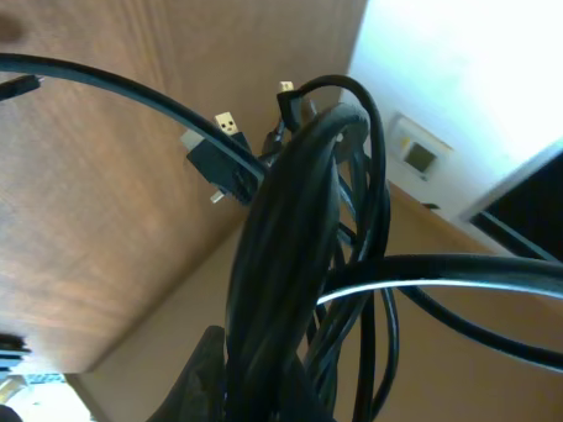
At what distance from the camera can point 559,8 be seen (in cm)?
51.3

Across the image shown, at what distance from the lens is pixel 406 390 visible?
2.761 ft

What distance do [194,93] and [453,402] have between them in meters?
0.79

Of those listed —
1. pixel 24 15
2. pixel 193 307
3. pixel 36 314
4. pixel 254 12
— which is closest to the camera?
pixel 24 15

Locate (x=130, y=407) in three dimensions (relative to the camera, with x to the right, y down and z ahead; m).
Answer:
(-0.321, 0.417, 0.827)

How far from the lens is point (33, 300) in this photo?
1.567 feet

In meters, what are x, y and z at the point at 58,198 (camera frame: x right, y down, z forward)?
(-0.227, -0.013, 0.391)

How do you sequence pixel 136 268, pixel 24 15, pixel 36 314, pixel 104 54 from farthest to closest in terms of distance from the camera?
pixel 136 268
pixel 36 314
pixel 104 54
pixel 24 15

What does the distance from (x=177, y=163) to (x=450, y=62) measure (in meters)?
0.47

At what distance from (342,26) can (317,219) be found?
67.1 centimetres

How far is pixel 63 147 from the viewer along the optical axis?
353mm

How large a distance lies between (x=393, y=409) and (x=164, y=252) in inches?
21.89

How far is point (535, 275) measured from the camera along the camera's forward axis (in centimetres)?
8.1

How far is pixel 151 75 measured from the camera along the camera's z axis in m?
0.38

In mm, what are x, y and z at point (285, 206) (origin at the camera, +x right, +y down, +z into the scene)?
(1, -1, 84)

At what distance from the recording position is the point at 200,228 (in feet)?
2.54

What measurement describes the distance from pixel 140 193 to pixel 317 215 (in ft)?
1.53

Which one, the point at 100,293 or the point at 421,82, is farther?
the point at 421,82

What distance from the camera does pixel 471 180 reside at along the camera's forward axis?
0.85 metres

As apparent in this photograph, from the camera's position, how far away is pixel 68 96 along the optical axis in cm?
32.0

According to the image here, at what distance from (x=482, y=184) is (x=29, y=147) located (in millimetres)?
806

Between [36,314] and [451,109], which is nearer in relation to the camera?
[36,314]

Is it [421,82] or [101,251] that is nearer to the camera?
[101,251]
